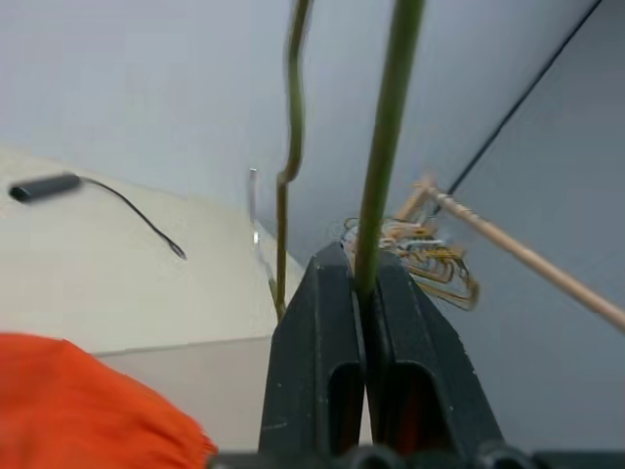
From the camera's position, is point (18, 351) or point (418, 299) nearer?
point (418, 299)

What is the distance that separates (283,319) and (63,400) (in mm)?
247

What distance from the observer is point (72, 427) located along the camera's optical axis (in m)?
0.236

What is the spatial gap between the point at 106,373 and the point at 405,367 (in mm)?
277

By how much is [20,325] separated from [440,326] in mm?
361

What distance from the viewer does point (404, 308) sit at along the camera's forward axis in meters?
0.070

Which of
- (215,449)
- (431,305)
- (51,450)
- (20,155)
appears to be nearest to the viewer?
(431,305)

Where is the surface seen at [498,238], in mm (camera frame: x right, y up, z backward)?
(332, -7, -680)

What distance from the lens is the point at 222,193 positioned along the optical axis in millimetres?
840

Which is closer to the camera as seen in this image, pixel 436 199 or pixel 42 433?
pixel 42 433

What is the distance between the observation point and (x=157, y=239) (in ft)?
1.910

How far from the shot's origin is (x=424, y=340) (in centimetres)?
6.4

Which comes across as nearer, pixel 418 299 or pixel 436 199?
pixel 418 299

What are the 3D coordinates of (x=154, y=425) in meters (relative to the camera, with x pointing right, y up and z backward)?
(-0.112, -0.135, -0.269)

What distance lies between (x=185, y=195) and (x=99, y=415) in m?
0.576

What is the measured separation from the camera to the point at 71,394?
248 millimetres

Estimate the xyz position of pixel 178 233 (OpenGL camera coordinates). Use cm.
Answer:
(-22.6, 0.3, -64.8)

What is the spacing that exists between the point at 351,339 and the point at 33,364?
261 millimetres

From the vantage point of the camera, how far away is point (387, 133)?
0.063 metres

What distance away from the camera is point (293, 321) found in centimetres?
7.0

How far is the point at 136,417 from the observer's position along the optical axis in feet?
0.872

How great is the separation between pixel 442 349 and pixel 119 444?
0.871 feet

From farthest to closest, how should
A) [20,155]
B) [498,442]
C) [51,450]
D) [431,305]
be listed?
[20,155] > [51,450] > [431,305] > [498,442]
